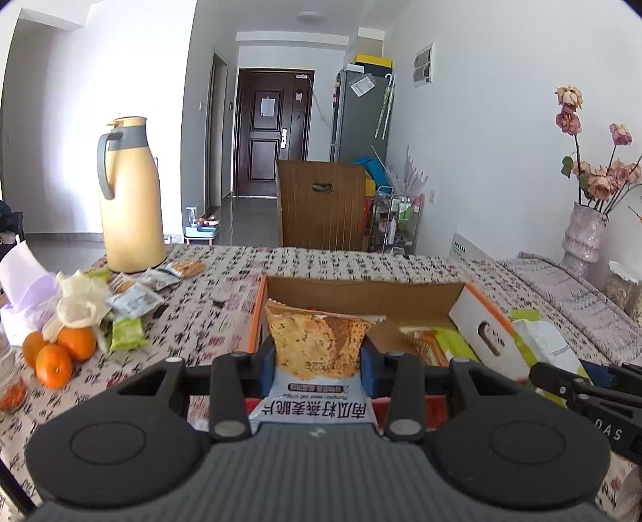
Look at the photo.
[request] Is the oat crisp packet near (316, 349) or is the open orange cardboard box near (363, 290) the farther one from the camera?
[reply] The open orange cardboard box.
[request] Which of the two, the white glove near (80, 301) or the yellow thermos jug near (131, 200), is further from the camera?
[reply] The yellow thermos jug.
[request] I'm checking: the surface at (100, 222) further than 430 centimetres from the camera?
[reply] No.
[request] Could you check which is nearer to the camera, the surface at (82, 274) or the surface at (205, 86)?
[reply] The surface at (82, 274).
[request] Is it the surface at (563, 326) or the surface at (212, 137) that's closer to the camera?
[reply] The surface at (563, 326).
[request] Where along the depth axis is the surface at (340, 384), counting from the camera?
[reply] 11.9 centimetres.
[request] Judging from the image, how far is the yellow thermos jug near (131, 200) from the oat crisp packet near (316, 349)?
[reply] 53.3 centimetres.
